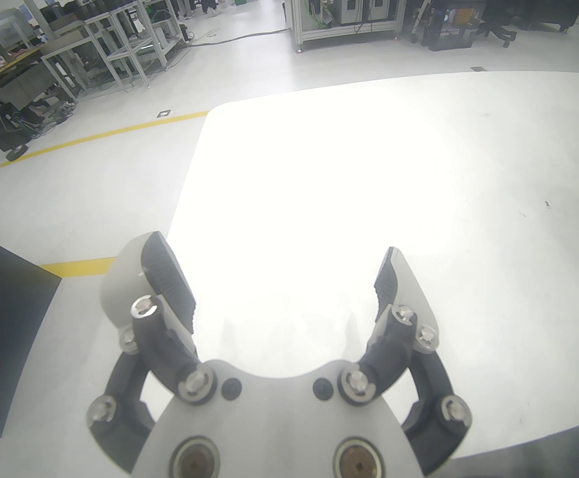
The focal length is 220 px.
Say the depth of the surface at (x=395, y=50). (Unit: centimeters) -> Approximately 233.8cm.
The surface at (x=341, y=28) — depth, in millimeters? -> Approximately 2412mm.
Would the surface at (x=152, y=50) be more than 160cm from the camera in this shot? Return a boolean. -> True
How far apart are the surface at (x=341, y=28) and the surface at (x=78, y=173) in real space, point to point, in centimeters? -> Approximately 328.6cm.
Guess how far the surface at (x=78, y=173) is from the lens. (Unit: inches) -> Approximately 77.3in.
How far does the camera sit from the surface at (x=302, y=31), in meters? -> Approximately 2.502m.
